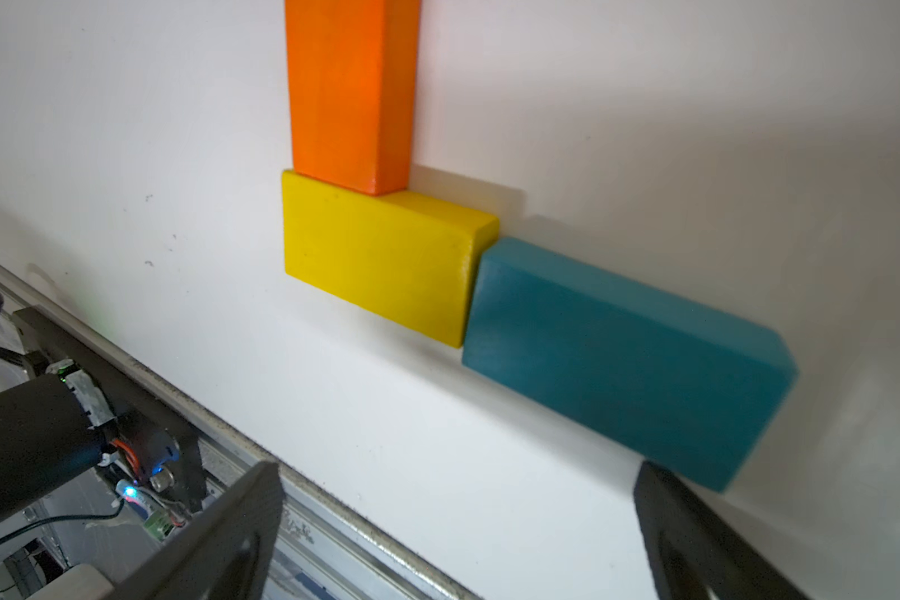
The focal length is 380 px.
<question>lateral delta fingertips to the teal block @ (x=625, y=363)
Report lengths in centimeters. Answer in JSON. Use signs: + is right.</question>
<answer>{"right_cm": 3.5}</answer>
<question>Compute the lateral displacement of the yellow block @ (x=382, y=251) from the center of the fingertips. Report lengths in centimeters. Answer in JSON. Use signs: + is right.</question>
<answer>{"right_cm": -1.8}</answer>
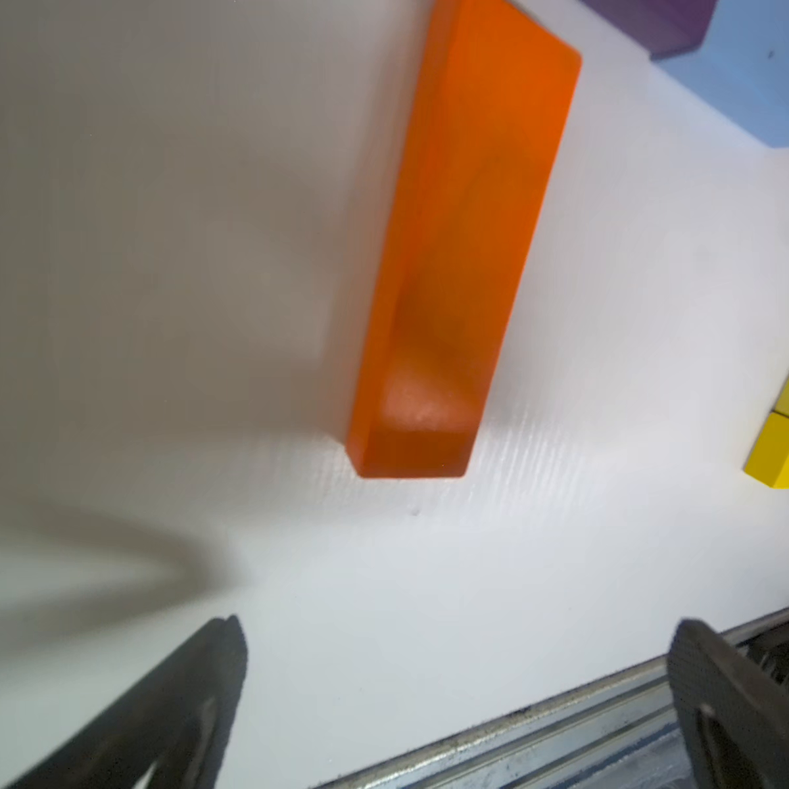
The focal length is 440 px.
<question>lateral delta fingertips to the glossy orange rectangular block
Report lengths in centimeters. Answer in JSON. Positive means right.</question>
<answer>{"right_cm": 0.1}</answer>
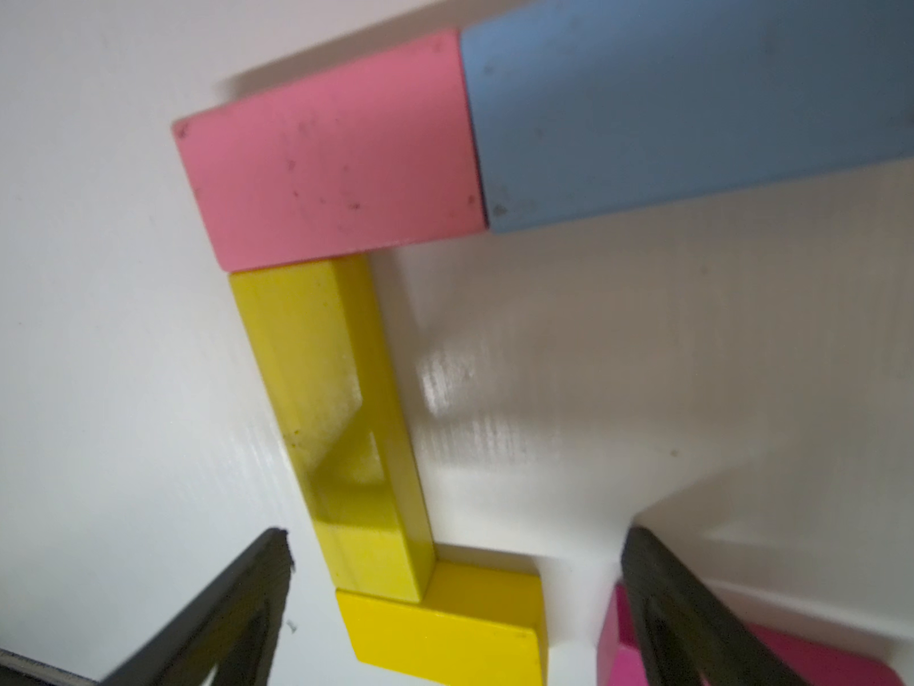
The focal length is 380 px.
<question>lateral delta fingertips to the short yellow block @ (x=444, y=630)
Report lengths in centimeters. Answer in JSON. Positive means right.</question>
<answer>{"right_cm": -0.2}</answer>
